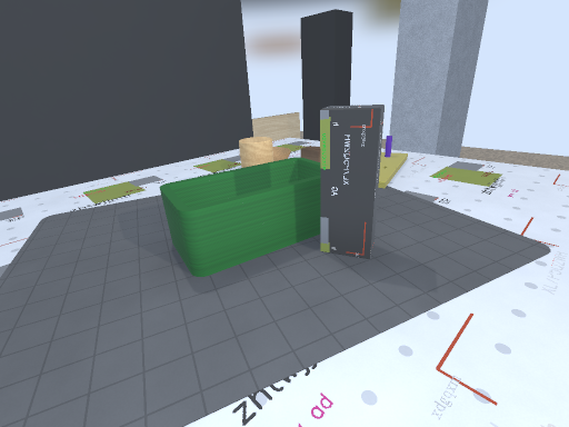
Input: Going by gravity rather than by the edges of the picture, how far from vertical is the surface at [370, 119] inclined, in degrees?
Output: About 0°
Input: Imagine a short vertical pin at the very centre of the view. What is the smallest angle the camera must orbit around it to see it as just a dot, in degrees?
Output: About 66°
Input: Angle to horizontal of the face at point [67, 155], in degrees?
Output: About 90°
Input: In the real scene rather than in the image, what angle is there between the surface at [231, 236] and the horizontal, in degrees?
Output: About 90°
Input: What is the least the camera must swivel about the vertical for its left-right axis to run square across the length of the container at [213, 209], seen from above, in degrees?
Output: About 59°
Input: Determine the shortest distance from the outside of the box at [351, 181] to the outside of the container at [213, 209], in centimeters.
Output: About 1.1 cm
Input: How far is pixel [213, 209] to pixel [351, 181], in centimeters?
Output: About 9.7 cm
